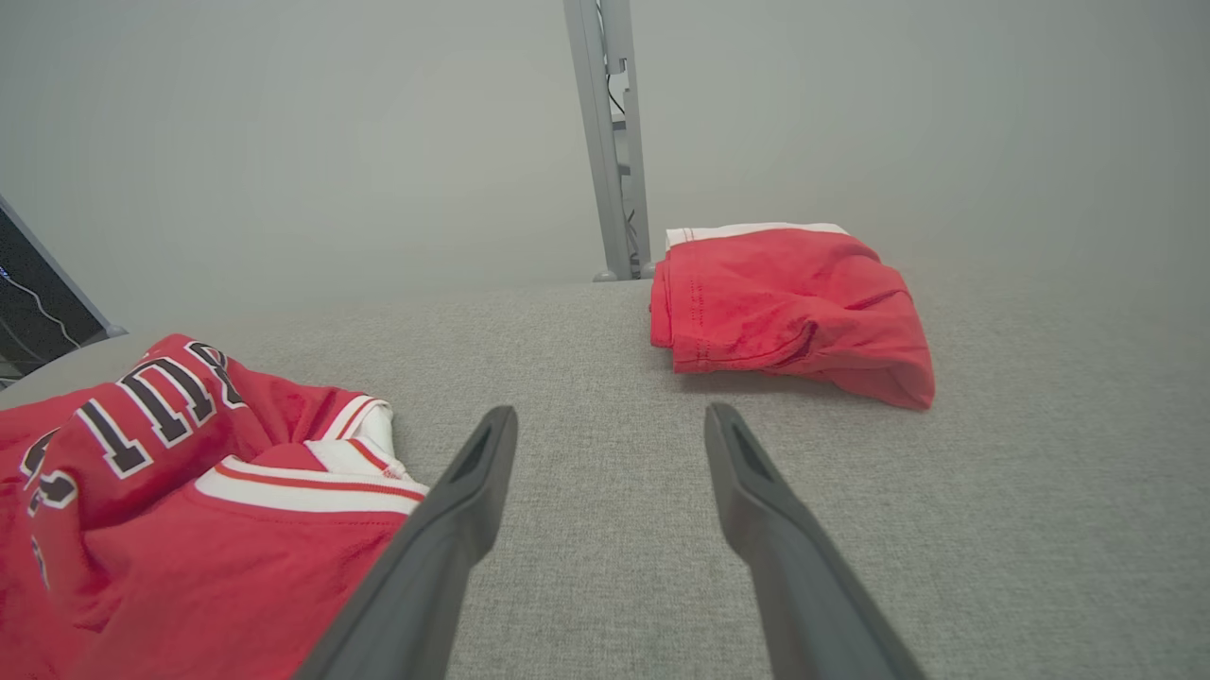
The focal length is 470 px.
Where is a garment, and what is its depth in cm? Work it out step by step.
Position in the image: (779, 298)
Edge pixels: (653, 283), (921, 324)
Span in pixels = sqrt((921 - 653)^2 + (324 - 283)^2) = 271 px
Physical span ≈ 14.0 cm
Depth = focal length * physical span / span in pixels = 470 * 14.0 / 271 = 24.3 cm
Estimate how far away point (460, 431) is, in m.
0.256
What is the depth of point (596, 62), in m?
0.540
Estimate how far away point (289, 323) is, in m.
0.424
